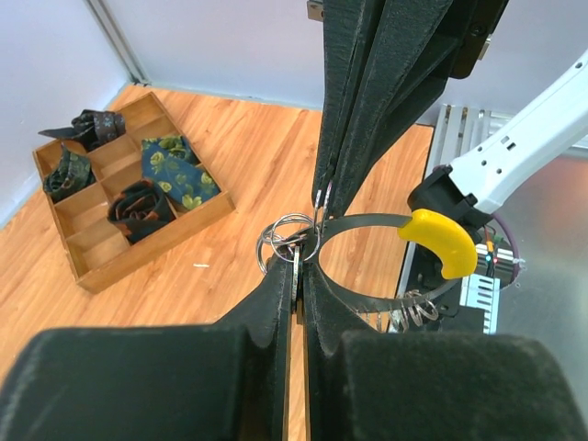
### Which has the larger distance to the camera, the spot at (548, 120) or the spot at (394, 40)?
spot at (548, 120)

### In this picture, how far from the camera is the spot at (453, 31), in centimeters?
13.1

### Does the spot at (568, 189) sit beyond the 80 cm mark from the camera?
no

